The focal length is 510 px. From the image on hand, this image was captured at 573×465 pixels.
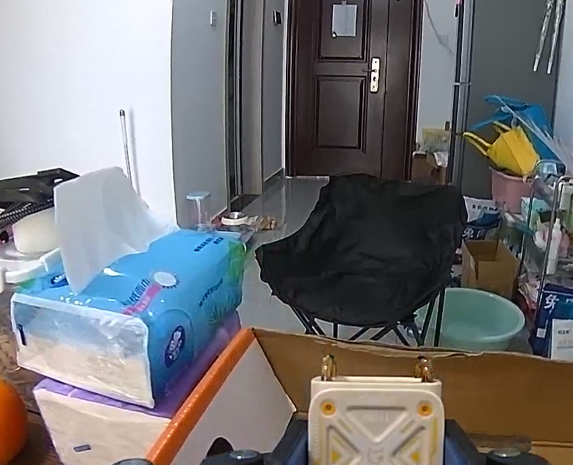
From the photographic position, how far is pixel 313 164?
470.3 cm

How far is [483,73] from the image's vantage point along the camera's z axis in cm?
255.1

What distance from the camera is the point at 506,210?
2.373 metres

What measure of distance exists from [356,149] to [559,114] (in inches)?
91.06

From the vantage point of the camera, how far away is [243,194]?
3875mm

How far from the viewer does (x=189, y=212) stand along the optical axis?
2.850 metres

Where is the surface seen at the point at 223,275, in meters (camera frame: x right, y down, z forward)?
(-0.041, 0.027, 0.328)

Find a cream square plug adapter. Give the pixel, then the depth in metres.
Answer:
[374, 447], 0.116 metres

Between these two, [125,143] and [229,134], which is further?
[229,134]

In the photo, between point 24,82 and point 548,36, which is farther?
point 24,82

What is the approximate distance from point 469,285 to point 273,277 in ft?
3.488

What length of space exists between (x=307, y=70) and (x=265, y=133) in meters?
0.825

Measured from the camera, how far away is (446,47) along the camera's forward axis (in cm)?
407.8

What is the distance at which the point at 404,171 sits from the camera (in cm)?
449.9

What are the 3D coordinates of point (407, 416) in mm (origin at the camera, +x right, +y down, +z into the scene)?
(29, 45, 117)

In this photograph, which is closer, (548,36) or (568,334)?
(568,334)

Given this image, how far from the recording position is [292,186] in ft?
14.181

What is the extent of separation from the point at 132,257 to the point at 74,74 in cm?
267.3
